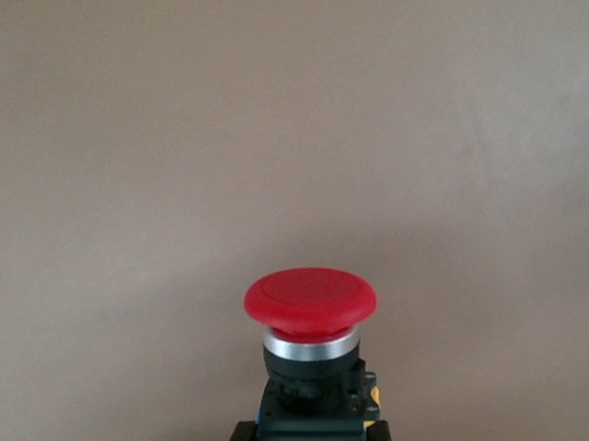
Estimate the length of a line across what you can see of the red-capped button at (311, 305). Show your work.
Actual size ≈ 4.1 cm
Opposite edges: (244, 305), (375, 305)
Apparent size = 375 − 244 = 131 px
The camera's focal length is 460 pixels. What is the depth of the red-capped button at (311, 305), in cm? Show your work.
Distance = focal length × actual size / apparent size = 460 × 4.1 / 131 = 14.4 cm
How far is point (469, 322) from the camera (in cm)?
34.8
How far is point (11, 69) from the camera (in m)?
0.37
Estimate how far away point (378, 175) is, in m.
0.34
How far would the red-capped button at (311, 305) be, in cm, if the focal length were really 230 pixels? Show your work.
Distance = focal length × actual size / apparent size = 230 × 4.1 / 131 = 7.2 cm
